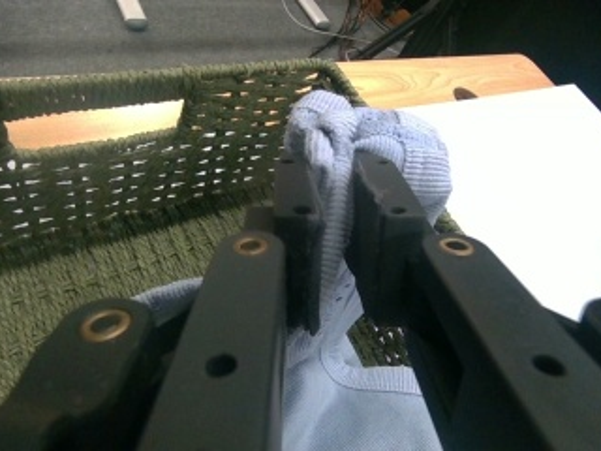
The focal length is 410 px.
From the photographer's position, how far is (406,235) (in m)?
0.084

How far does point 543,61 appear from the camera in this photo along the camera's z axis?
1.364 metres

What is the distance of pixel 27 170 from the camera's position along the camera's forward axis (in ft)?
0.642

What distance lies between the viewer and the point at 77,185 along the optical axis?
0.720 ft

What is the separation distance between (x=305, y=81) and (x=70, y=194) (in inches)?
5.80

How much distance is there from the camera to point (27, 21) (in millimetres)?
1177

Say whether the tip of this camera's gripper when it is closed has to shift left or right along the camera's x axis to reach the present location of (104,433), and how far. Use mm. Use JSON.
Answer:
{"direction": "left", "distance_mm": 30}

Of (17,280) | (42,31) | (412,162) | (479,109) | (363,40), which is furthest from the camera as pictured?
(363,40)

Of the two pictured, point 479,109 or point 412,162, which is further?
point 479,109

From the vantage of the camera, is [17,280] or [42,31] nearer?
[17,280]

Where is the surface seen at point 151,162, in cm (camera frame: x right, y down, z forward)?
(-8.6, -3.6, 23.6)

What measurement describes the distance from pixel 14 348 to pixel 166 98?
0.146 meters

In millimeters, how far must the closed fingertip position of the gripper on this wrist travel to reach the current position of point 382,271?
28

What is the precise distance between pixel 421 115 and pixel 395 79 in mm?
89

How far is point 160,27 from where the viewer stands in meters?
1.374

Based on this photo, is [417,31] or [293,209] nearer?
[293,209]

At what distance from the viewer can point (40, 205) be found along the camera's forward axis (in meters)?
0.218

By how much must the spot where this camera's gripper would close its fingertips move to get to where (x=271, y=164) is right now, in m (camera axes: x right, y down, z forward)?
(-0.027, -0.041, 0.195)

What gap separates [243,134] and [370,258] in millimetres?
186

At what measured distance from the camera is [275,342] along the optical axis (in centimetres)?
5.8

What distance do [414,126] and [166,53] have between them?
1391mm

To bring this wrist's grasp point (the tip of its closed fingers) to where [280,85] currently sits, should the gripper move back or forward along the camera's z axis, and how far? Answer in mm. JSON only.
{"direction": "forward", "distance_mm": 128}

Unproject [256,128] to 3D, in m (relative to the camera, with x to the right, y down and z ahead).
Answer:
(-0.028, -0.061, 0.258)

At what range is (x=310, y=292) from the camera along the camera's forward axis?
0.089 metres

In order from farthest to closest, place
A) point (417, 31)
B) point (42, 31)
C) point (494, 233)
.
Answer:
point (417, 31) → point (42, 31) → point (494, 233)

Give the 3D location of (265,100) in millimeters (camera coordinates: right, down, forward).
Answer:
(-20, -74, 241)

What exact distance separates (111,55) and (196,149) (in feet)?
3.936
